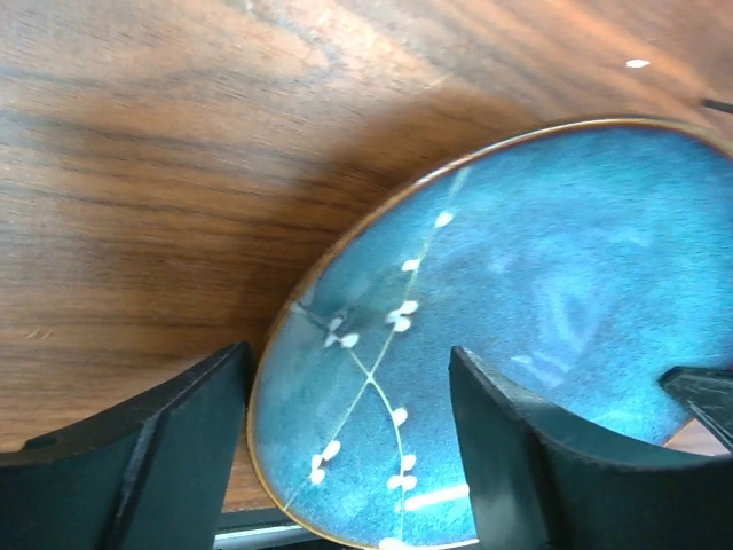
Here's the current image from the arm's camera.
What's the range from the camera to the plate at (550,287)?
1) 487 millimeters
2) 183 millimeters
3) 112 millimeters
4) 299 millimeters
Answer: 2)
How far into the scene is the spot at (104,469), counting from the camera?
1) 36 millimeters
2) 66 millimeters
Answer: 2)
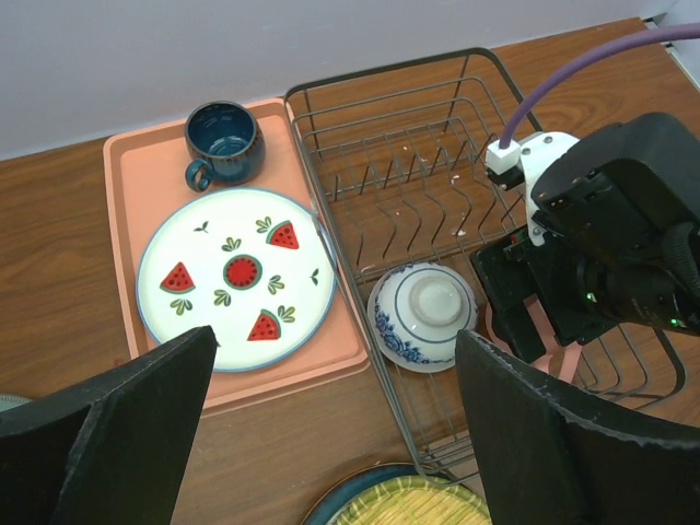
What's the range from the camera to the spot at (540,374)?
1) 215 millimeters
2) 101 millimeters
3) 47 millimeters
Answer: 2)
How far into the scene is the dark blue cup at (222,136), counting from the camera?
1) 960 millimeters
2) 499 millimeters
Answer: 2)
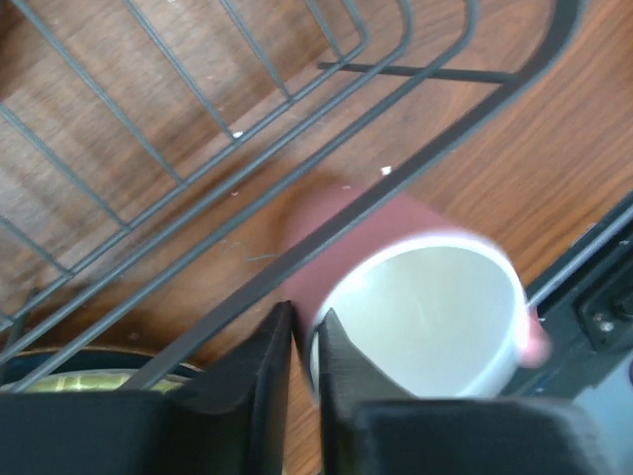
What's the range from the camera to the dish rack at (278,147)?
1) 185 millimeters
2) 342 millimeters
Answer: 1)
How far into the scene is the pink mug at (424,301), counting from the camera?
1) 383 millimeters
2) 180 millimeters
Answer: 2)
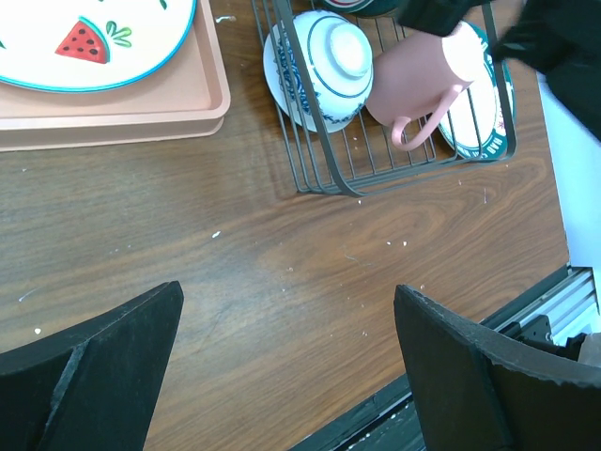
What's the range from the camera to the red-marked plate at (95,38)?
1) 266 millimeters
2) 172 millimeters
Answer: 1)
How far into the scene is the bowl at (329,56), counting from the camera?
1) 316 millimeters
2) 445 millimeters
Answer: 1)
